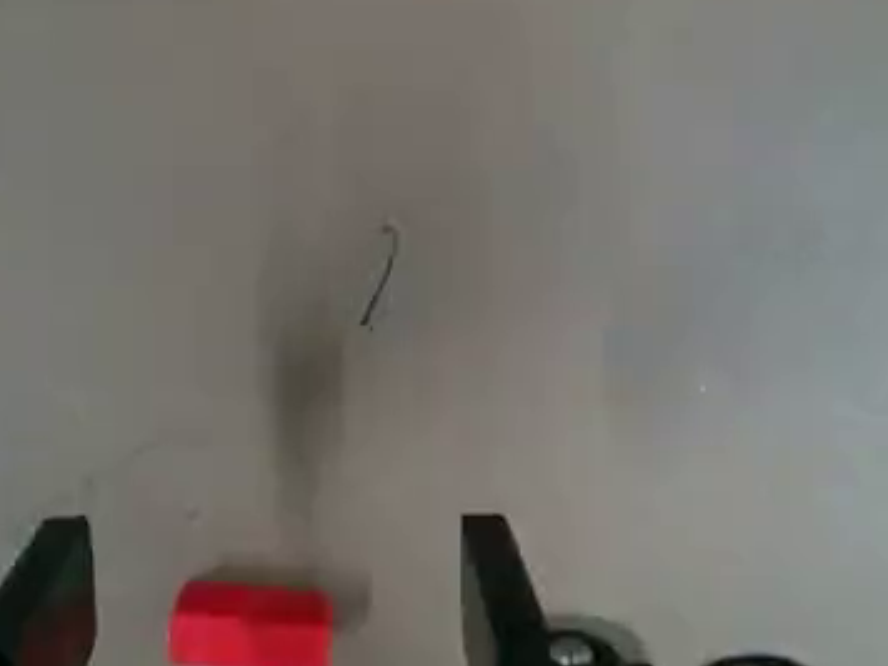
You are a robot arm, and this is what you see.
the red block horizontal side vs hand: left
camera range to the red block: 7.5 inches
